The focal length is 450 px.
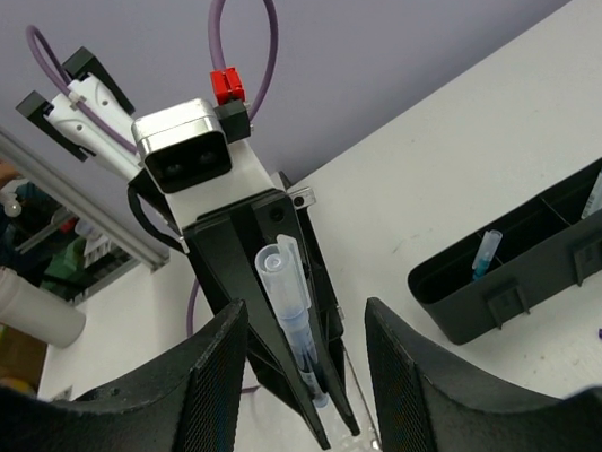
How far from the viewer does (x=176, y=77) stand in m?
0.70

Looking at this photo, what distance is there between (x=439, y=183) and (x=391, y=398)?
1.910ft

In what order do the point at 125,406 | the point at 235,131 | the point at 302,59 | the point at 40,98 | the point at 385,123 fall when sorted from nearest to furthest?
1. the point at 125,406
2. the point at 235,131
3. the point at 40,98
4. the point at 302,59
5. the point at 385,123

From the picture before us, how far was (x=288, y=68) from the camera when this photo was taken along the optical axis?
0.73m

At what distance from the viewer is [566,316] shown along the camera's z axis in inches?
17.26

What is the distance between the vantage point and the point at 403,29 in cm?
73.6

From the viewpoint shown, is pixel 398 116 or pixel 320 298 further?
pixel 398 116

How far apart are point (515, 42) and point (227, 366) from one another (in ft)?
2.67

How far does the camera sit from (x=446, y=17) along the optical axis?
738 millimetres

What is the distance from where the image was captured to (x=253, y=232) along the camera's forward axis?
0.24 meters

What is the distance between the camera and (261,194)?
249 mm

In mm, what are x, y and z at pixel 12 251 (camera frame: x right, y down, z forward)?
(-952, 84, 1474)

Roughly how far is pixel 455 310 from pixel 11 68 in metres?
0.67

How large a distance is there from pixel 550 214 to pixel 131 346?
2.228ft

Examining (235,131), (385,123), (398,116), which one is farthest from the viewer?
(385,123)

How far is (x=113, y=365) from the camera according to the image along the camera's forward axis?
0.77 m

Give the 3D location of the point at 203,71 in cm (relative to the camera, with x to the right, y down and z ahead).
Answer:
(-15.1, -24.0, 70.3)

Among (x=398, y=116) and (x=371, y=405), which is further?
(x=398, y=116)

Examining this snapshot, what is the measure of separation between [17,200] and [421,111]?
1.30m

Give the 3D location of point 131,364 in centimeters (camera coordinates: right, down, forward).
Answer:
(-28.5, 23.3, 74.4)

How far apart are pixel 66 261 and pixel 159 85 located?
3.730 ft

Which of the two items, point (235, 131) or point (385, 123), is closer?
point (235, 131)

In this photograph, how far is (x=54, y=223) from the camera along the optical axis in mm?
1422
